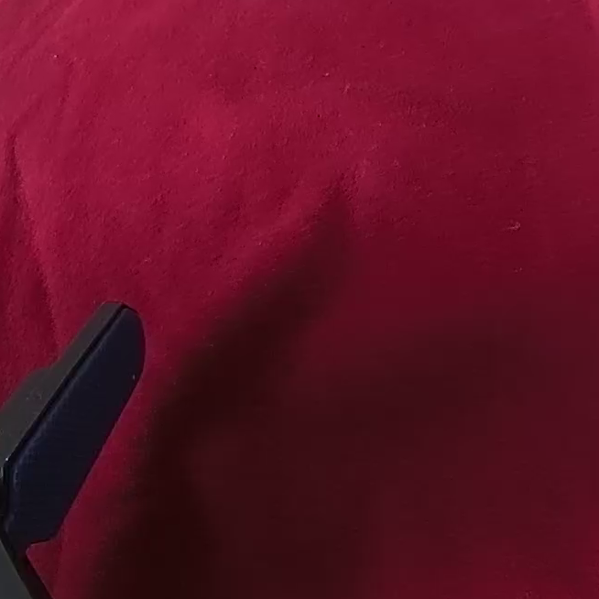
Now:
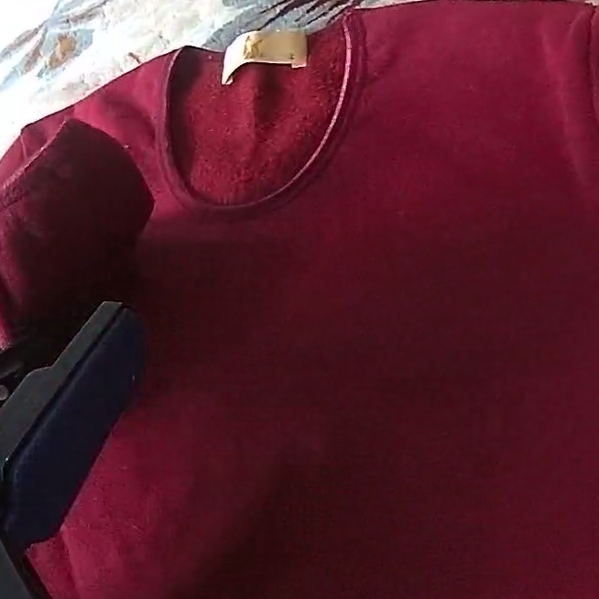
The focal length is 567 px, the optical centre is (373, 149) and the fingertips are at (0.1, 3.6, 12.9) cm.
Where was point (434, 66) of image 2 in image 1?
out of view
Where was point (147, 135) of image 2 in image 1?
out of view
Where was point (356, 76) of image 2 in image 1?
out of view
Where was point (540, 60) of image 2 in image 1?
out of view
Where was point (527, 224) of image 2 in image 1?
[553, 25]
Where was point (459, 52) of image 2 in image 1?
out of view
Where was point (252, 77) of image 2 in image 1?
out of view
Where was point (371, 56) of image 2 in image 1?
out of view
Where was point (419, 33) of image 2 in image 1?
out of view
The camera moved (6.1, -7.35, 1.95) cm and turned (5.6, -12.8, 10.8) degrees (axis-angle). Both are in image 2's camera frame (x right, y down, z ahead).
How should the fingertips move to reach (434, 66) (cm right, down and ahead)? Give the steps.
Same point in image 1: out of view, so can't triangulate
Depth by eye ~ 23.5 cm
Right of the camera = (x - centre x) * depth / focal length = (434 - 373) * 23.5 / 567 = 2.5 cm
Down from the camera = (y - centre y) * depth / focal length = (66 - 149) * 23.5 / 567 = -3.4 cm
From the fingertips = (right, down, depth) - fingertips = (2.5, -3.4, 23.5) - (0.1, 3.6, 12.9) = (2.4, -7.0, 10.6) cm
Between the fingers? no
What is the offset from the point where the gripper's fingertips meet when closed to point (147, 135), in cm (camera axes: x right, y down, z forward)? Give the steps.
Same point in image 1: out of view, so can't triangulate
Depth by eye ~ 27.2 cm
Right of the camera ~ -11.5 cm
Down from the camera ~ -0.8 cm
From the fingertips = (right, down, depth) - fingertips = (-11.5, -0.8, 27.2) - (0.1, 3.6, 12.9) = (-11.6, -4.4, 14.3) cm
Between the fingers? no
